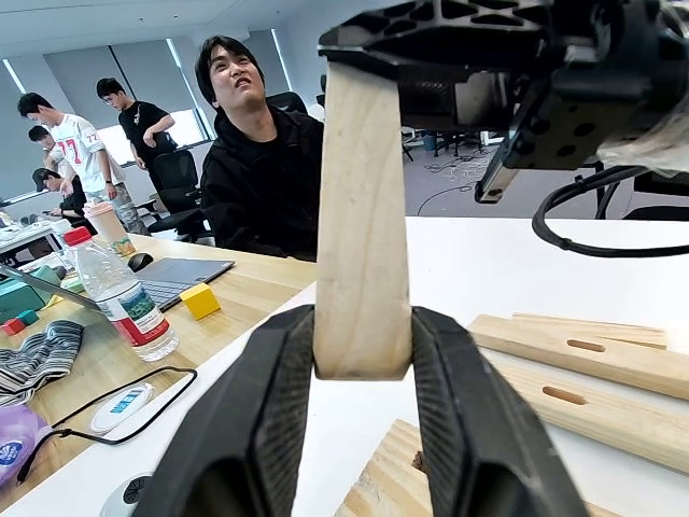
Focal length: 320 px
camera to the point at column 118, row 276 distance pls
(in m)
Around 0.487 metres.
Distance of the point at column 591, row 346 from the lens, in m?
Around 0.313 metres.
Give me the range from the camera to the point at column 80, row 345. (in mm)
Around 660 millimetres.
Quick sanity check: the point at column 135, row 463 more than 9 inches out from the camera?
Yes.
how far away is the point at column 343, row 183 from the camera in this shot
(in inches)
Around 4.1 inches.
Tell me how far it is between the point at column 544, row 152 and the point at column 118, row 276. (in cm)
Around 56.0 centimetres.
